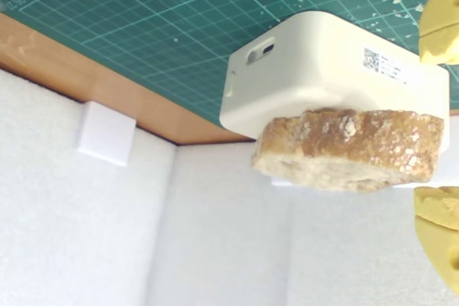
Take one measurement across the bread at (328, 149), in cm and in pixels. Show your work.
Actual size ≈ 12.3 cm
Edges: (255, 149), (438, 151)
Size in the image = √((438 − 255)² + (151 − 149)²) = 183 px
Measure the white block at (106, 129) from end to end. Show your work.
Actual size ≈ 6.8 cm
Edges: (99, 158), (111, 109)
Size in the image = √((111 − 99)² + (158 − 109)²) = 50 px
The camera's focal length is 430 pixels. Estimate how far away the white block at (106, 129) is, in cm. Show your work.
Depth = focal length × actual size / size in the image = 430 × 6.8 / 50 = 58.5 cm
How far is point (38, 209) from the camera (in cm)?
52.1
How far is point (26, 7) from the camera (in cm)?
36.0
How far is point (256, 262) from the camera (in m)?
0.517
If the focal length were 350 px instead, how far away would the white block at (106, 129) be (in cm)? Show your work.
Depth = focal length × actual size / size in the image = 350 × 6.8 / 50 = 47.6 cm
